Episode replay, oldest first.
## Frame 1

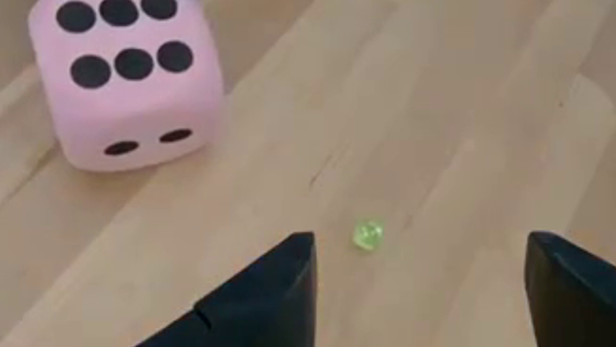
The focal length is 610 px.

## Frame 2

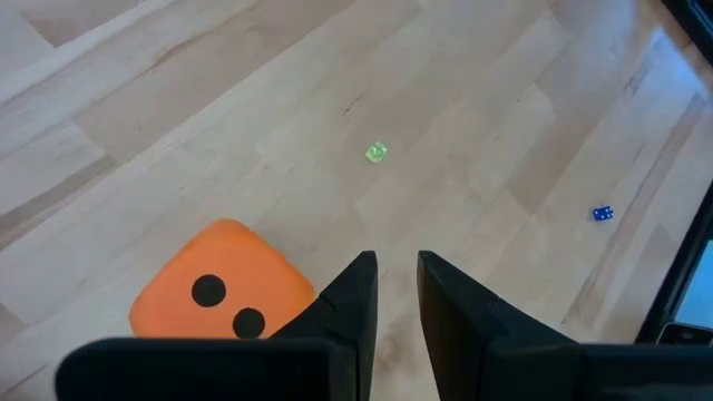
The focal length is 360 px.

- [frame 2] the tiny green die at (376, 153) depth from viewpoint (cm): 32.3
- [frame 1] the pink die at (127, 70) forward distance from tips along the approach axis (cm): 20.9
